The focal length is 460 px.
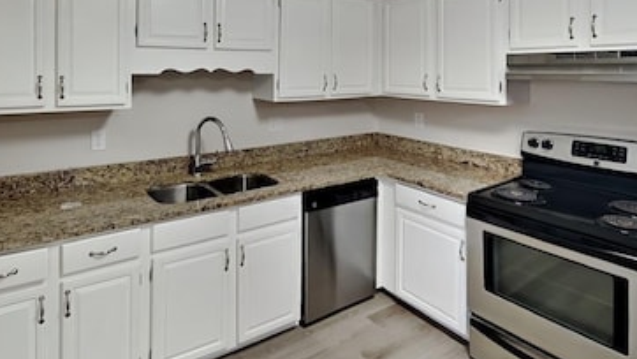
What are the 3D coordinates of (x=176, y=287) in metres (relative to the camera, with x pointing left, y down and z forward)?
(0.73, 0.54, 2.35)

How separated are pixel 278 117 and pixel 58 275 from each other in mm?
1953

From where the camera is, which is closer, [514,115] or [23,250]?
[23,250]

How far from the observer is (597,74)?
2.36 metres

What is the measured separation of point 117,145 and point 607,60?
8.56 ft

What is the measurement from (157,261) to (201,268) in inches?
10.3

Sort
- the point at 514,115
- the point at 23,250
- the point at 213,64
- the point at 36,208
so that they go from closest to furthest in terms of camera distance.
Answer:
1. the point at 23,250
2. the point at 36,208
3. the point at 213,64
4. the point at 514,115

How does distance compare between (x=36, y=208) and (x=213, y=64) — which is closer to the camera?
(x=36, y=208)

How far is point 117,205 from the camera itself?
90.3 inches

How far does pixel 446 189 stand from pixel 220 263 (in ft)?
4.49

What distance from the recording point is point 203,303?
247 centimetres

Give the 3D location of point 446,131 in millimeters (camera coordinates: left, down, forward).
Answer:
(-918, -378, 3581)

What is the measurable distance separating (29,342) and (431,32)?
2.85m

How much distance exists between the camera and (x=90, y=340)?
208 centimetres

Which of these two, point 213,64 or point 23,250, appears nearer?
point 23,250

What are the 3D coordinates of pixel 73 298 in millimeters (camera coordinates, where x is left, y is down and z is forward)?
(1089, 519, 1991)

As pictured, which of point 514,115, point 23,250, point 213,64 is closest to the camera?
point 23,250

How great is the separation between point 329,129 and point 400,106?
61cm

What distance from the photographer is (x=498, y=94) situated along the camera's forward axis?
284cm

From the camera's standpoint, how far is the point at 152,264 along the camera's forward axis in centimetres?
223

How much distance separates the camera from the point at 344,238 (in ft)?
10.1

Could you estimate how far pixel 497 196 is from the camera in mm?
2663

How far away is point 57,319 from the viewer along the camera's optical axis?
6.43 feet
